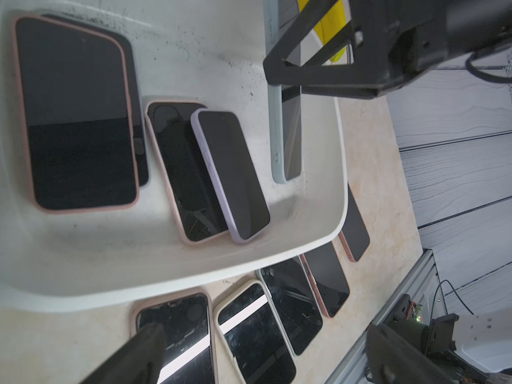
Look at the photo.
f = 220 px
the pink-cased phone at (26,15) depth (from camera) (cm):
17.3
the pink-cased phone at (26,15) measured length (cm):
15.4
